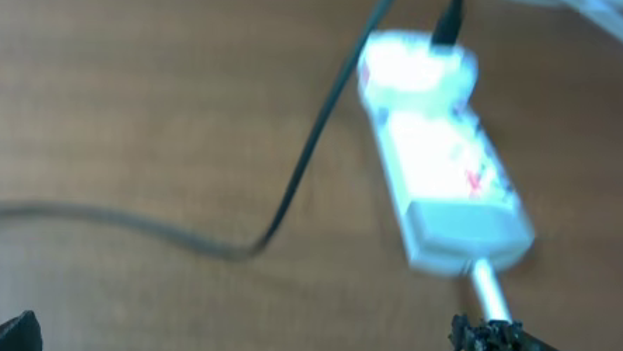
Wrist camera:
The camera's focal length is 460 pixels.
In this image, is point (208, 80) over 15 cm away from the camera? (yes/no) Yes
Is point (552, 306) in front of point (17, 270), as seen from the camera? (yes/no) No
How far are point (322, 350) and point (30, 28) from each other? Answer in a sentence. It's about 35.3 cm.
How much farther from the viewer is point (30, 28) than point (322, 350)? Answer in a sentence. Point (30, 28) is 15.3 cm farther back.
